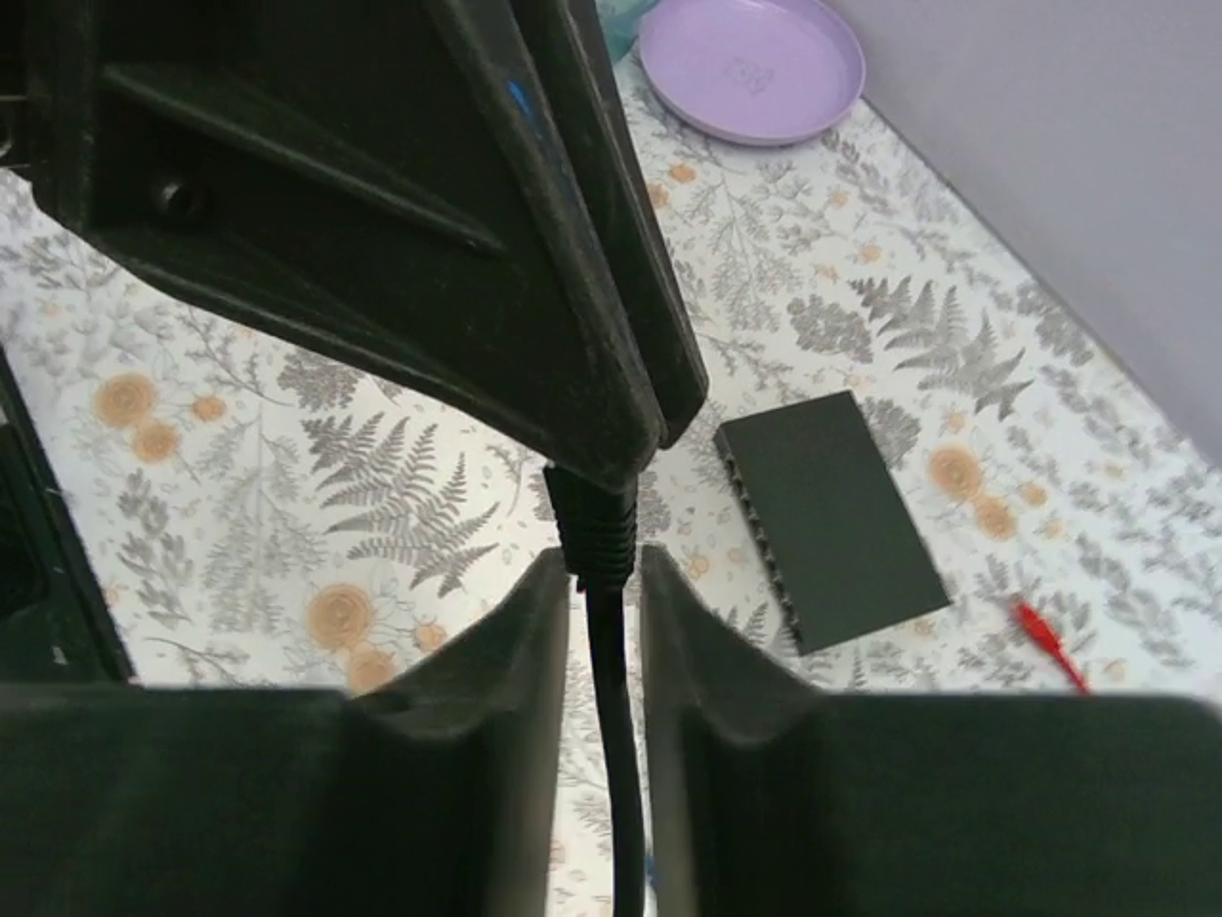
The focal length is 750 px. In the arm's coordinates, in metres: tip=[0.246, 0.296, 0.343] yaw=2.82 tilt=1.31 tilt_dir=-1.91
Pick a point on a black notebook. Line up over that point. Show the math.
Black notebook: at (842, 549)
Spot straight below the gripper: (604, 563)
Gap right in the picture ~ 0.170 m
Gap up in the picture ~ 0.109 m
Picture right, in the arm's axes = (cos(yaw), sin(yaw)) = (cos(2.82), sin(2.82)) = (-0.949, 0.316)
Picture up, in the arm's axes = (-sin(yaw), cos(yaw)) = (-0.316, -0.949)
Move = gap right * picture right + gap up * picture up = 0.170 * (-0.949, 0.316) + 0.109 * (-0.316, -0.949) = (-0.196, -0.050) m
New position = tip + move = (0.246, 0.296) + (-0.196, -0.050) = (0.050, 0.246) m
Distance to move = sqrt((-0.196)**2 + (-0.050)**2) = 0.202 m
Already lined up (within 0.02 m)? 0.202 >= 0.02, so no
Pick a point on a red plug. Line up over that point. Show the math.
Red plug: at (1033, 621)
Spot straight below the gripper: (604, 563)
Gap right in the picture ~ 0.299 m
Gap up in the picture ~ 0.069 m (as if seen from straight overhead; perspective puts the point's pixel below the landing spot)
Picture right, in the arm's axes = (cos(yaw), sin(yaw)) = (cos(2.82), sin(2.82)) = (-0.949, 0.316)
Picture up, in the arm's axes = (-sin(yaw), cos(yaw)) = (-0.316, -0.949)
Move = gap right * picture right + gap up * picture up = 0.299 * (-0.949, 0.316) + 0.069 * (-0.316, -0.949) = (-0.306, 0.029) m
New position = tip + move = (0.246, 0.296) + (-0.306, 0.029) = (-0.060, 0.325) m
Distance to move = sqrt((-0.306)**2 + 0.029**2) = 0.307 m
Already lined up (within 0.02 m)? 0.307 >= 0.02, so no
